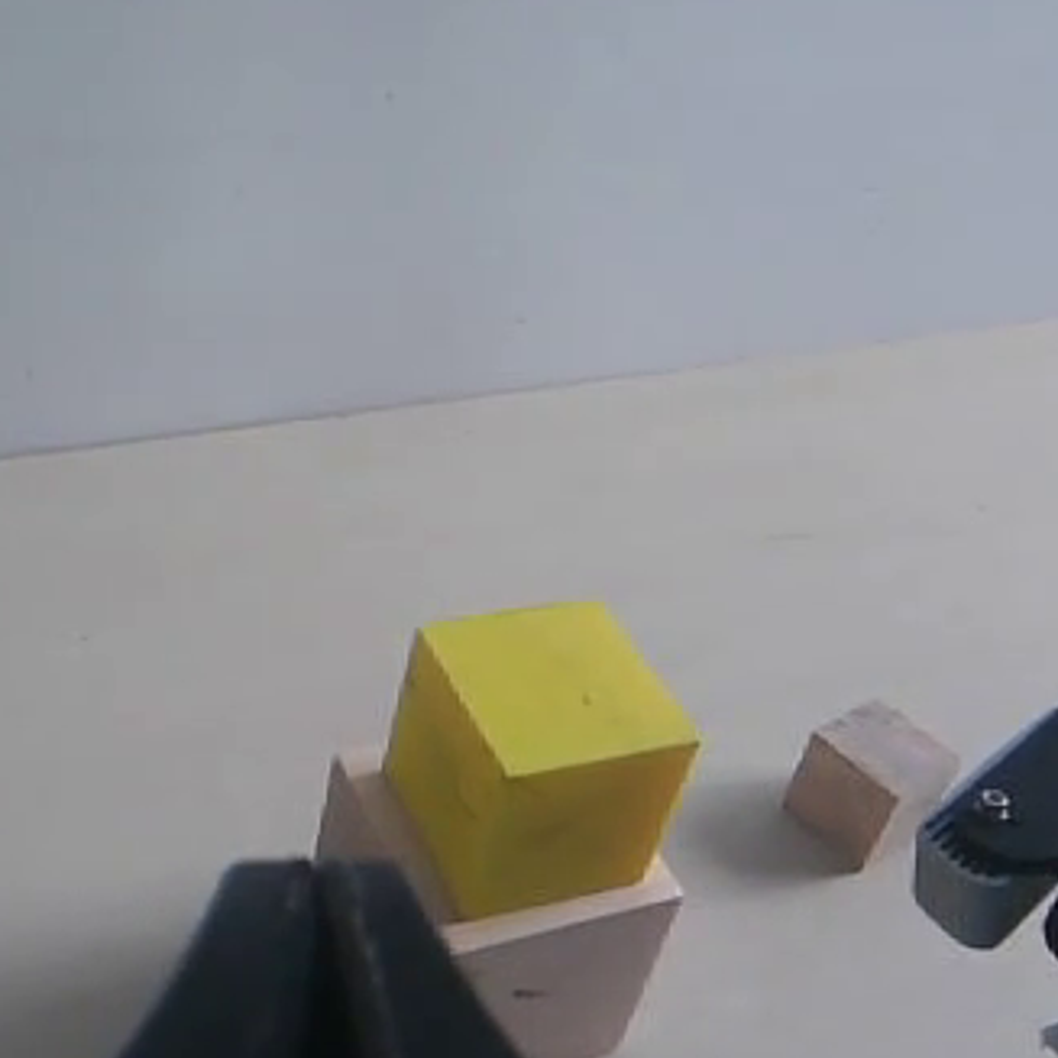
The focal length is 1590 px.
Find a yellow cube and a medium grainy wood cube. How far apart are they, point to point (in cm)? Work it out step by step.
Yellow cube: at (538, 755), depth ≈ 41.7 cm
Medium grainy wood cube: at (871, 774), depth ≈ 57.4 cm
Difference across the image ≈ 14.4 cm
Depth difference = 57.4 − 41.7 = 15.7 cm
Distance = √(difference across the image² + depth difference²) = √(14.4² + 15.7²) = 21.3 cm
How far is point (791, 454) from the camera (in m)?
0.803
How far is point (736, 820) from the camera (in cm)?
60.1
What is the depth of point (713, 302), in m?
0.828
